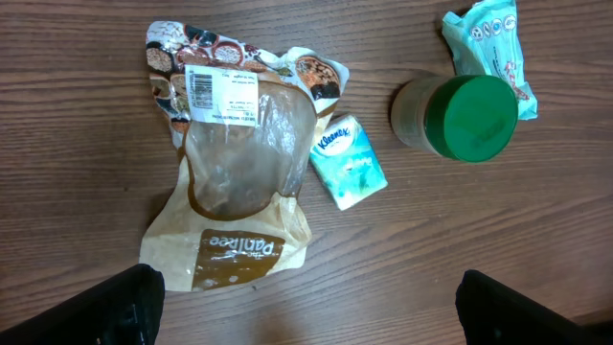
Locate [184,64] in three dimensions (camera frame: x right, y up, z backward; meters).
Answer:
(-0.082, 0.072, -0.206)

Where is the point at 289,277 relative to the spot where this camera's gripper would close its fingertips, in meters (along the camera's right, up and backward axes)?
(-0.018, -0.075, -0.230)

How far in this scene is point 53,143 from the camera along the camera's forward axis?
9.67 inches

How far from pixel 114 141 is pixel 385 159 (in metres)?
0.25

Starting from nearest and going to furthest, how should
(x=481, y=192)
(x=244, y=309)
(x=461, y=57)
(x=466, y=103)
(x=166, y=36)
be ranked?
(x=166, y=36)
(x=466, y=103)
(x=461, y=57)
(x=244, y=309)
(x=481, y=192)

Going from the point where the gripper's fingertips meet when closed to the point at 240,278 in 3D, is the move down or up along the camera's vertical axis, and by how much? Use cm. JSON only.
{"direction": "down", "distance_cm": 6.1}

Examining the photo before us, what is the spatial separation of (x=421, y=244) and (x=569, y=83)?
0.24m

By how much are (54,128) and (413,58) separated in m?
0.32

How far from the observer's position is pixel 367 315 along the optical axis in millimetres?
361

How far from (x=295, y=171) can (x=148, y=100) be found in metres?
0.13

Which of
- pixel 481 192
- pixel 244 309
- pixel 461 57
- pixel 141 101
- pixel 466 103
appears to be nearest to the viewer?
pixel 466 103

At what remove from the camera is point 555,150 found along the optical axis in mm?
363

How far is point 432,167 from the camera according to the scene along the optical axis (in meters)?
0.33

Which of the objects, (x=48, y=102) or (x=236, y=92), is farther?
(x=48, y=102)

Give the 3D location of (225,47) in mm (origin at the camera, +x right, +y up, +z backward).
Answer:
(-57, 86, -212)

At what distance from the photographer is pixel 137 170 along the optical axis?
26.5cm

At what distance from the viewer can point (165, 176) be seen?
0.891ft

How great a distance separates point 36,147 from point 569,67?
20.48 inches

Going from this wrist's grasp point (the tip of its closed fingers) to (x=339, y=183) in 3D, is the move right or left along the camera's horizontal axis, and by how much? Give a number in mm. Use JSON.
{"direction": "right", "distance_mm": 29}

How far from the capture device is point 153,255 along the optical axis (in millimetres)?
252

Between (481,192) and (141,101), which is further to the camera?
(481,192)

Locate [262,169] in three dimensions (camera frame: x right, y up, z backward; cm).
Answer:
(-3.6, 0.3, -24.9)

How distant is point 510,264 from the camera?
15.45 inches

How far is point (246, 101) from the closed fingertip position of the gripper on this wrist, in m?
0.16

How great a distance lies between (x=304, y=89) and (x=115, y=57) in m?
0.15

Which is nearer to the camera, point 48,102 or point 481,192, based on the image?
point 48,102

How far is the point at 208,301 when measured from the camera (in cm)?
31.1
